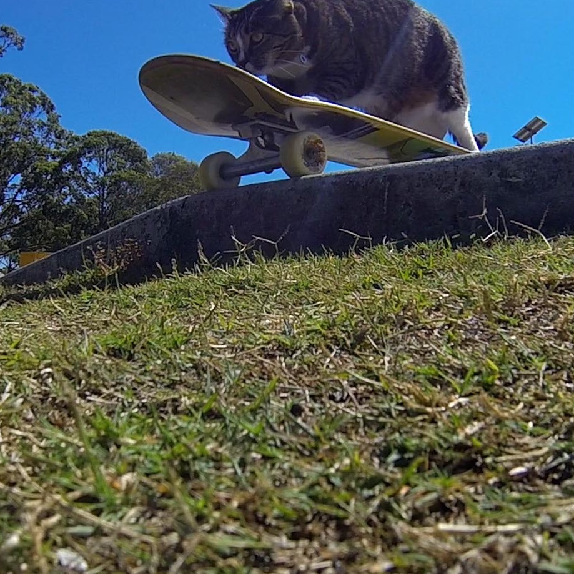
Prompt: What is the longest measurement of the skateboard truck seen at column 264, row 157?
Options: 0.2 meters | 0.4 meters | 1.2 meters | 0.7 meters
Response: 0.2 meters

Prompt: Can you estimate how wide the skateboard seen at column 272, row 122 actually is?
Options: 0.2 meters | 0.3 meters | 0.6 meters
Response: 0.2 meters

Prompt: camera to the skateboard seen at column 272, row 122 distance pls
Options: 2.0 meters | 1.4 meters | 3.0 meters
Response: 1.4 meters

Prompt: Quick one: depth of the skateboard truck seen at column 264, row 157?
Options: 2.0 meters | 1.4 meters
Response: 1.4 meters

